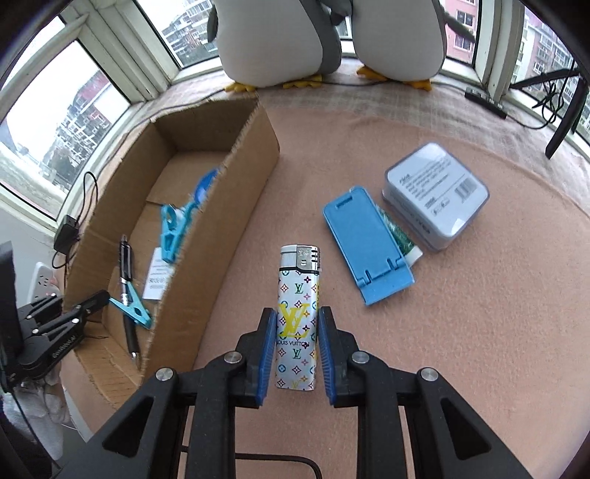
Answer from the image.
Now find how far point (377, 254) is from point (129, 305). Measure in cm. 22.7cm
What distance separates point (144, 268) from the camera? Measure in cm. 19.8cm
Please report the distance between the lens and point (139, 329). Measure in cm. 17.3cm
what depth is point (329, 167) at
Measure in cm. 18.9cm
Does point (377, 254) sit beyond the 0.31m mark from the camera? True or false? false
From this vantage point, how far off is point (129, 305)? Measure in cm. 17.8cm
